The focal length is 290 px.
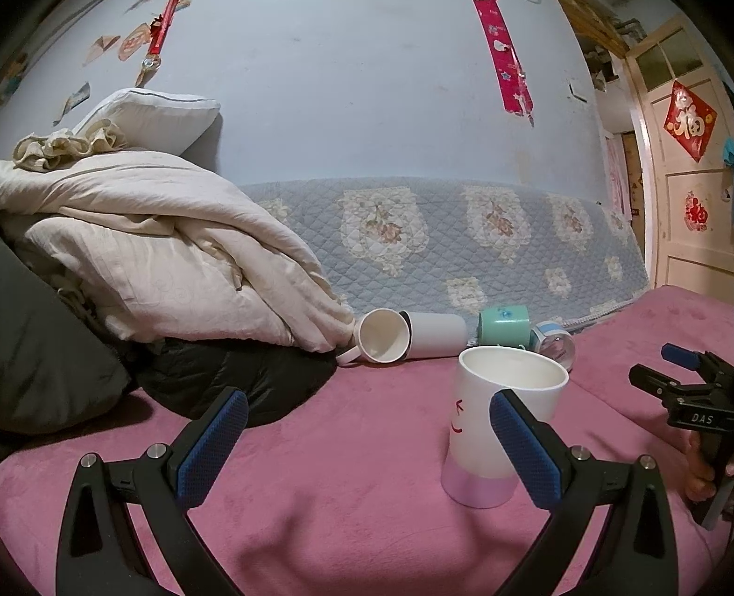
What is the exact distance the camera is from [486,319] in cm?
47.6

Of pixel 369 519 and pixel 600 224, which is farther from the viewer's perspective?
pixel 600 224

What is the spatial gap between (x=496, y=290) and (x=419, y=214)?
0.799 feet

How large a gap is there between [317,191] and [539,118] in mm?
784

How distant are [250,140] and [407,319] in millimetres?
598

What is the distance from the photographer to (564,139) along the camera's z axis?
2.347ft

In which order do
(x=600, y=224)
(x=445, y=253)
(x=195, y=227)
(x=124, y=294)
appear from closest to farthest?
(x=124, y=294)
(x=195, y=227)
(x=445, y=253)
(x=600, y=224)

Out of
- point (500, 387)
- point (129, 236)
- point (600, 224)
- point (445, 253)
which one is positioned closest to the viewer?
point (500, 387)

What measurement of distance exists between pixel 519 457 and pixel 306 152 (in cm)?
73.5

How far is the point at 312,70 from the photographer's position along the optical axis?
0.596m

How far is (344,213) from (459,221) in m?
0.261

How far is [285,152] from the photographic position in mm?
637

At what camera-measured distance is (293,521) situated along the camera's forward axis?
0.481 ft

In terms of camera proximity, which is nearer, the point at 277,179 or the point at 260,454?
the point at 260,454

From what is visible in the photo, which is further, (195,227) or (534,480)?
(195,227)

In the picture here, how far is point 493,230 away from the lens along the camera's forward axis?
2.070ft

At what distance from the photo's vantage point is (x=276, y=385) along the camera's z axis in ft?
0.970

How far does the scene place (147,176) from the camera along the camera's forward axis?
252mm

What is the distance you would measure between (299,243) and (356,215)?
0.249m

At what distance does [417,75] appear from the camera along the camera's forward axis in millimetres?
633

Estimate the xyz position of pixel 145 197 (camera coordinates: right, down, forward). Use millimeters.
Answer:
(-245, -114, 235)

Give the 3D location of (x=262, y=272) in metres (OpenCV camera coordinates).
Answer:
(-0.123, -0.031, 0.323)

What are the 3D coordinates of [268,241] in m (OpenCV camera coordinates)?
(-0.126, -0.072, 0.348)
